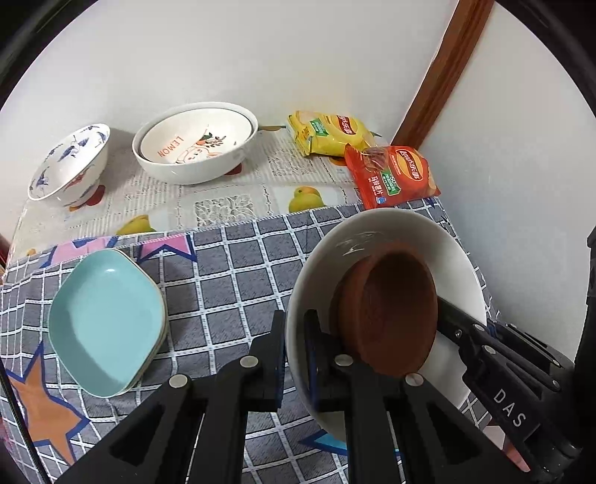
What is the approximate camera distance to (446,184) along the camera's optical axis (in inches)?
19.09

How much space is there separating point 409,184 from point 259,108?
0.321m

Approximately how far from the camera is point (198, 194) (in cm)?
29.2

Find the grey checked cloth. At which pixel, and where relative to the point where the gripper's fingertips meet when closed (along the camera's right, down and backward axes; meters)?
[224, 268], offset (-0.081, -0.024, -0.127)

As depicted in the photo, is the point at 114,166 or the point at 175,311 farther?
the point at 114,166

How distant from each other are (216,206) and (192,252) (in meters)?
0.073

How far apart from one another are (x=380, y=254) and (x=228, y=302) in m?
0.185

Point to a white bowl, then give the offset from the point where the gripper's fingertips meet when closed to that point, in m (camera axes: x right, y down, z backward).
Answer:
(197, 142), offset (-0.170, -0.242, -0.210)

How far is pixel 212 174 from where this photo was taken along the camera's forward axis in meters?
0.282

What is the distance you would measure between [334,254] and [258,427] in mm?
191

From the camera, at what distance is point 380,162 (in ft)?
1.062

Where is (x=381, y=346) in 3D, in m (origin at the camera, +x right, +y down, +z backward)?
(0.051, 0.050, -0.119)

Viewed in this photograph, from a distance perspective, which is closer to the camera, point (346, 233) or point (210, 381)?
point (210, 381)

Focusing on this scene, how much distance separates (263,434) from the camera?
178mm

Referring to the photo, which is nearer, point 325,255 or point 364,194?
point 325,255

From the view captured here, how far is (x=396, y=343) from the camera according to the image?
0.117 metres

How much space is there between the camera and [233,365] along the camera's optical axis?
0.074 m

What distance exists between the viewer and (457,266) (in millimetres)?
117

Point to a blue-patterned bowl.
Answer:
(71,164)

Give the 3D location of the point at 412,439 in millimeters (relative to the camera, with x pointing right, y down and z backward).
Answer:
(34, 52, -44)
